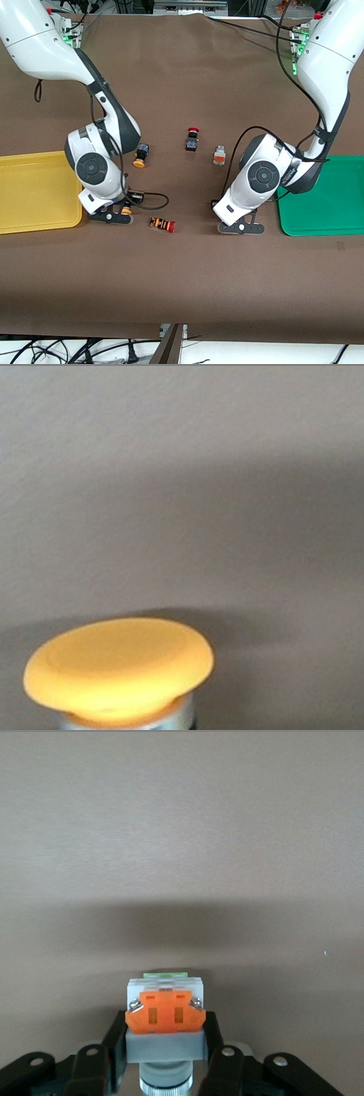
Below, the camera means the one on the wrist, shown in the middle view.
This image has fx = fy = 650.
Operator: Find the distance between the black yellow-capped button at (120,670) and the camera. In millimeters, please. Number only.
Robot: 129
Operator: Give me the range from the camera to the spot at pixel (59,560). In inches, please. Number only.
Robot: 7
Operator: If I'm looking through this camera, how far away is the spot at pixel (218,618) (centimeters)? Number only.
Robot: 17
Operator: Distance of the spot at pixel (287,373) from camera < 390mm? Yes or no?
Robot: Yes.
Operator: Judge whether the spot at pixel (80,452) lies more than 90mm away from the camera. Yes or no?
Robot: Yes.
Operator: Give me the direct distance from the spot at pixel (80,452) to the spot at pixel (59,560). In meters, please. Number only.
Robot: 0.03
